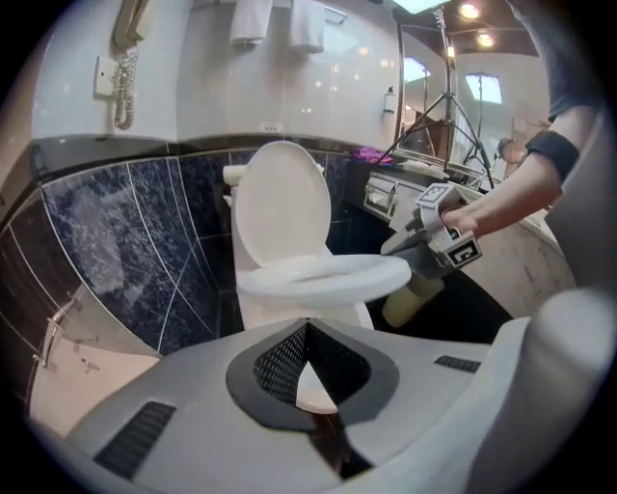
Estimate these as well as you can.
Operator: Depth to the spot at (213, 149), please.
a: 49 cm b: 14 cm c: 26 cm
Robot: a
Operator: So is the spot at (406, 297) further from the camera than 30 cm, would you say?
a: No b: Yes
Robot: b
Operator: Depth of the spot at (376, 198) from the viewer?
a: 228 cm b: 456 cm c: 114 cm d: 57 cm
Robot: d
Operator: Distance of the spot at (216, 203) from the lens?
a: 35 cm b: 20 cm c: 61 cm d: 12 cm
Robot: c
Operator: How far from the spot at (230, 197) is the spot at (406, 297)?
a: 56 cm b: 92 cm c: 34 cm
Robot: b
